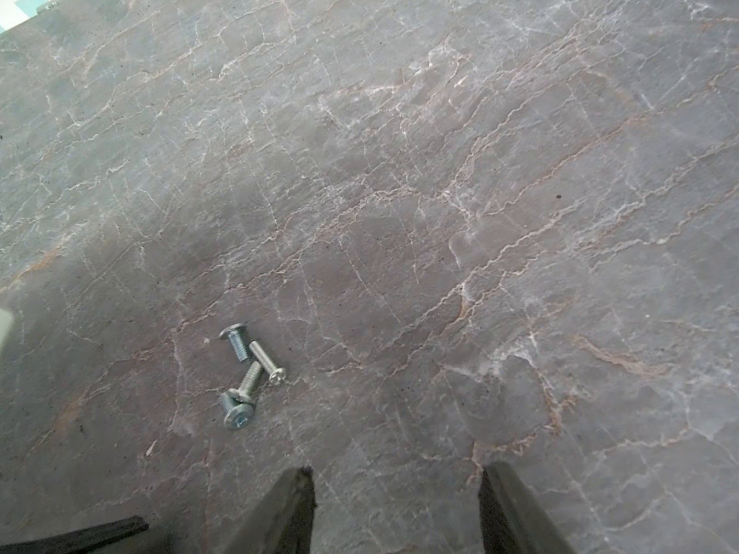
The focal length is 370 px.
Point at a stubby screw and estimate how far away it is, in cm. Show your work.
Location: (277, 373)
Endpoints: (255, 341), (280, 382)
Span in the image = √((280 - 255)² + (382 - 341)²) = 48 px
Actual span ≈ 2.2 cm
Distance = focal length × actual span / span in the image = 370 × 2.2 / 48 = 17.0 cm
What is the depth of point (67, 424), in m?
0.18
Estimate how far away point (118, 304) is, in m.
0.20
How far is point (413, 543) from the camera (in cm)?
12.5
